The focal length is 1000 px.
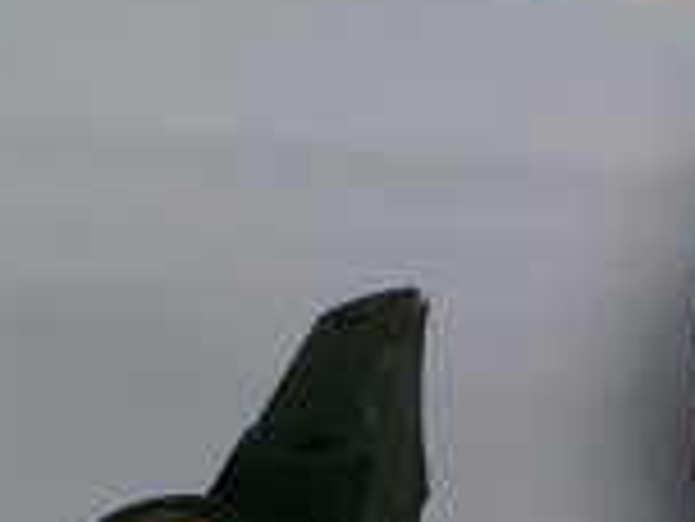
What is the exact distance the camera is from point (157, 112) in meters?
0.23

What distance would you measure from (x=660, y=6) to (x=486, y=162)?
73 mm

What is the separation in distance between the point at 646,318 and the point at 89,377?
12.0 centimetres

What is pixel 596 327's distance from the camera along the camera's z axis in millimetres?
221

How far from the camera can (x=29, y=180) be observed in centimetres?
22.5

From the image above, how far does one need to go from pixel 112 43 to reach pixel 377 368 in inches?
6.62

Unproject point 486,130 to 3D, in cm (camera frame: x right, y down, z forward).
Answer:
(3.4, -3.1, 24.2)

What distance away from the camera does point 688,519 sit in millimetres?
202

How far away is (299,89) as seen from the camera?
242 millimetres

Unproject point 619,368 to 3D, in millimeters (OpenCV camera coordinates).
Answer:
(61, 24, 217)

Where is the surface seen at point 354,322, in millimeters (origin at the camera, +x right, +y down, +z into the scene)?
(1, 6, 103)

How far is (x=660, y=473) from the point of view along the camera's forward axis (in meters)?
0.21

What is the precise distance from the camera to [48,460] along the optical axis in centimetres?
20.0

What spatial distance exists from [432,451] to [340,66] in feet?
0.31

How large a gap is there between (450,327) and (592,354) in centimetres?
3.3

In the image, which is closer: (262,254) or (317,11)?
(262,254)

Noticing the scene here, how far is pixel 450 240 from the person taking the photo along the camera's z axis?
0.748ft

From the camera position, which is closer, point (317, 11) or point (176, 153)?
point (176, 153)

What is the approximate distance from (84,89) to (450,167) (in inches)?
3.18

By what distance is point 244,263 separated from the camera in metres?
0.22
